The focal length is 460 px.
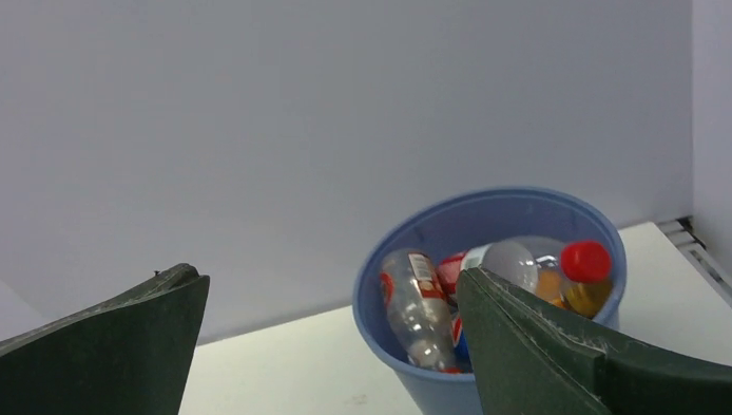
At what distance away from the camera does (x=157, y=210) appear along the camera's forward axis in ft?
2.468

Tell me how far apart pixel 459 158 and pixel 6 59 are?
2.178ft

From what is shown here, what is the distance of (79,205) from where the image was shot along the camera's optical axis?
0.744m

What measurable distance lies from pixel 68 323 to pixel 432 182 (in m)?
0.661

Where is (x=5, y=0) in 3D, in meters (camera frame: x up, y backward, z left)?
(0.271, -0.568, 0.470)

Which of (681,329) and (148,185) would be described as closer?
(681,329)

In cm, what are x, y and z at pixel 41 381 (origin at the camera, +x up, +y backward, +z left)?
(-2.7, -6.6, 5.0)

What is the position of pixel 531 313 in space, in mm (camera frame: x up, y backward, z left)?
(-23, -100, -35)

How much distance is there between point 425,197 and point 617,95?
0.301 metres

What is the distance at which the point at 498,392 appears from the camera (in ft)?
0.375

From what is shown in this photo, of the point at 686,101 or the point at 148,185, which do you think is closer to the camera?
the point at 686,101

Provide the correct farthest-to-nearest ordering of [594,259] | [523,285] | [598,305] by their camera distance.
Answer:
[523,285]
[598,305]
[594,259]

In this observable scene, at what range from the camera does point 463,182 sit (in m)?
0.724

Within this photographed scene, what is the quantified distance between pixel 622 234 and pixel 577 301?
43.3cm

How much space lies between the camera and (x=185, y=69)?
0.621 metres

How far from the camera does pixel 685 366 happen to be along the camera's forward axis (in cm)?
7.0

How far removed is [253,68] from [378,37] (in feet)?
0.569

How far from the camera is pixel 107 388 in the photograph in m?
0.084

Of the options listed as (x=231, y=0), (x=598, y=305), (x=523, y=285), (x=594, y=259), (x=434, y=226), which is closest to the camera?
(x=594, y=259)

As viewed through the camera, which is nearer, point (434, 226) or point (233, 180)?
point (434, 226)

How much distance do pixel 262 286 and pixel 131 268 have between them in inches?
9.65

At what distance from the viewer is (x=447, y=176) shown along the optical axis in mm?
719

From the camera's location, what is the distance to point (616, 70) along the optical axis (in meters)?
0.632
